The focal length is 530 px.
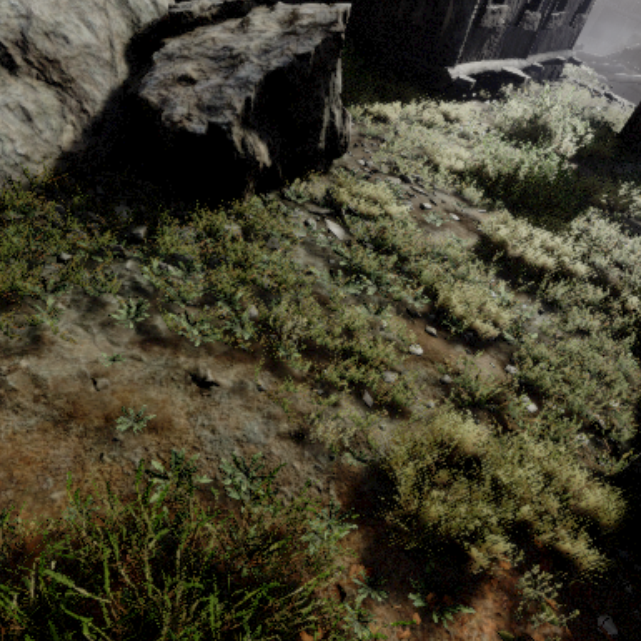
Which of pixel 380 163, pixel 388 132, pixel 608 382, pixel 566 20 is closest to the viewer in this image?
pixel 608 382

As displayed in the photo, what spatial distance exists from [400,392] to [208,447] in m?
1.27

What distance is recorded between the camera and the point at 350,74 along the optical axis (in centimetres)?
807

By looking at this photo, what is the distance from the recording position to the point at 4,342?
2.90 meters

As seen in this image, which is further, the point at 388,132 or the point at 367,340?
the point at 388,132

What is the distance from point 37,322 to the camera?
3057 millimetres

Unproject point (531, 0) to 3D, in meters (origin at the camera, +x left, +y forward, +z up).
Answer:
(-4.38, 11.70, 6.55)

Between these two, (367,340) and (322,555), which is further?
(367,340)

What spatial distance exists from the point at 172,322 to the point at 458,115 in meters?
7.10

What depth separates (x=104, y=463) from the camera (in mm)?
2484

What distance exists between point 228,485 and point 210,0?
18.7 feet

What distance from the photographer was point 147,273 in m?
3.67

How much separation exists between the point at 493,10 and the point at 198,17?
6.30 meters

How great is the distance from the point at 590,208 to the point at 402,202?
3.19 m

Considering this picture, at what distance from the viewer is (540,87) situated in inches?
535

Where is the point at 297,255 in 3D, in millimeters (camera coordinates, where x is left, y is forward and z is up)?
(192, 4453, 515)

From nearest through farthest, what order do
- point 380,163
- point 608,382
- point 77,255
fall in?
point 77,255
point 608,382
point 380,163

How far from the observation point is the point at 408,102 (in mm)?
8940

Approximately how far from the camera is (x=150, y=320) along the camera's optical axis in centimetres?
336

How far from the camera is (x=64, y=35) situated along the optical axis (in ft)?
14.8

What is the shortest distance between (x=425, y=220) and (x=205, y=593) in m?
4.48

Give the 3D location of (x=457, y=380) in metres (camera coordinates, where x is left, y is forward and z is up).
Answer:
(-0.95, 3.68, -0.43)

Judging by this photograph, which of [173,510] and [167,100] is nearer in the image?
[173,510]
